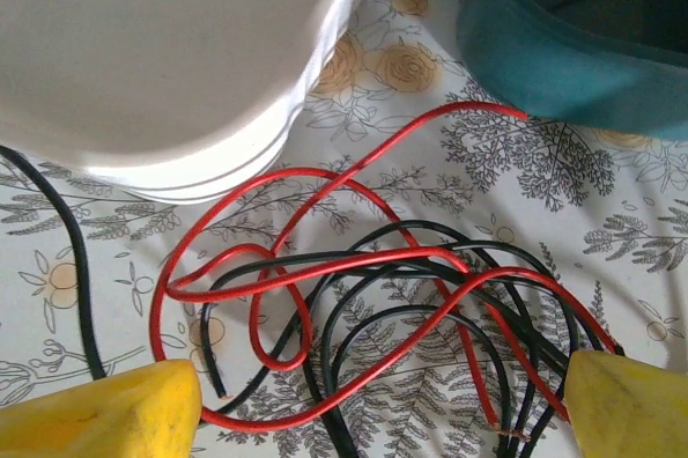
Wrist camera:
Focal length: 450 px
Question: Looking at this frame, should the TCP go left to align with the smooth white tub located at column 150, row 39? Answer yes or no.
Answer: yes

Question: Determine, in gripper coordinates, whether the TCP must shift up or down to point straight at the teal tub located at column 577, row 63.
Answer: up

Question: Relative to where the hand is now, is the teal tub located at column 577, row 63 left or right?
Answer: right

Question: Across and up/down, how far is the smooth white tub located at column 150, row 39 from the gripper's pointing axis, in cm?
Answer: left: 10.2cm / up: 5.5cm

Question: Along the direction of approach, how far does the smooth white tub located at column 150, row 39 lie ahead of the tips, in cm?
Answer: about 14.4cm

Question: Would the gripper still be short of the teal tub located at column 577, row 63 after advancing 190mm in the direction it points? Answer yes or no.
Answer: no

